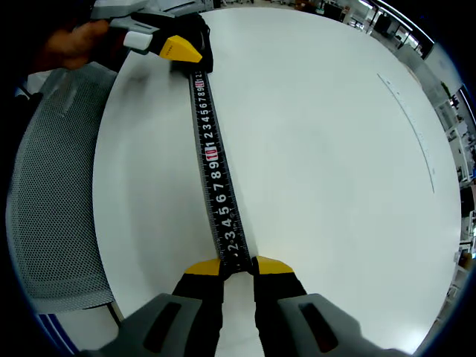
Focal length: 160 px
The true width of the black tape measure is 2.2 cm.
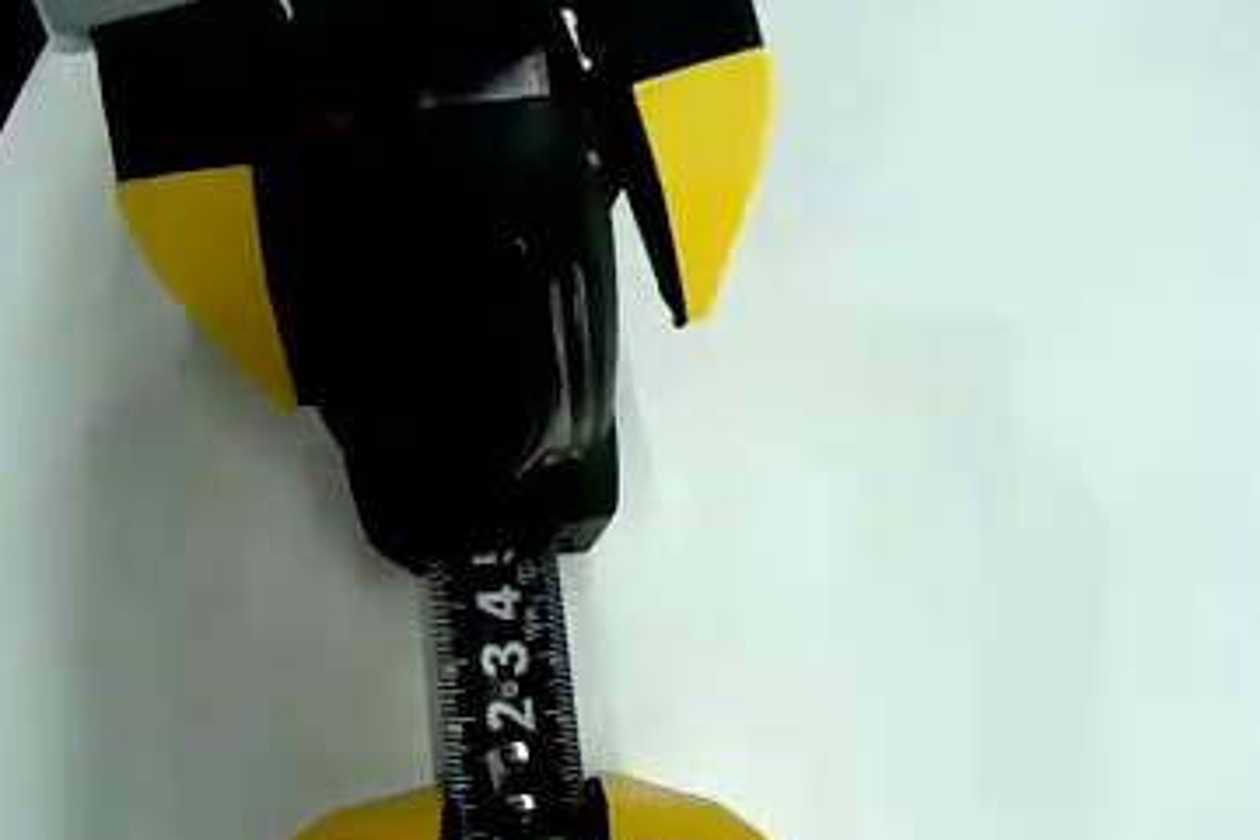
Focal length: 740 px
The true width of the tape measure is 2.3 cm.
